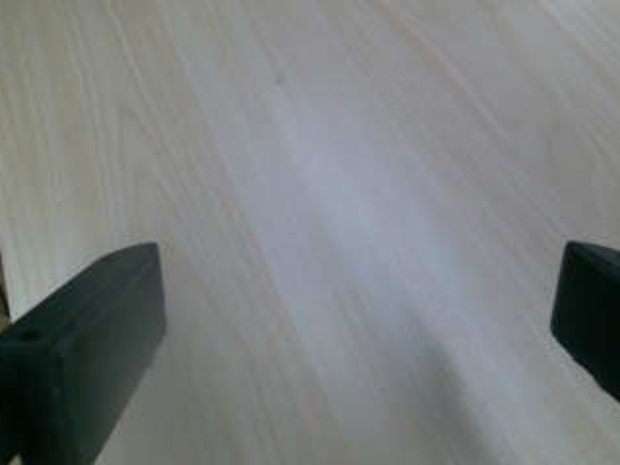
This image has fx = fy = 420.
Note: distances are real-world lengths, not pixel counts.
Find the distance between pixel (99, 159) and pixel (318, 276). Roughly is fine.
Answer:
Roughly 122mm
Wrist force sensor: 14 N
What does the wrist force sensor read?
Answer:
14 N
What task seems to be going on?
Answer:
No clear task; gripper open, holding nothing
Please give distance of pixel (266, 39) from the light wooden table @ (345, 146). Roughly is fine.
Answer:
Roughly 80mm
What distance is there between pixel (235, 225) and pixel (82, 371)? Roughly is fine.
Answer:
Roughly 123mm
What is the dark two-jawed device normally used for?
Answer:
It is used for gripping and holding objects.
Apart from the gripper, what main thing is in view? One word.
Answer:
Table
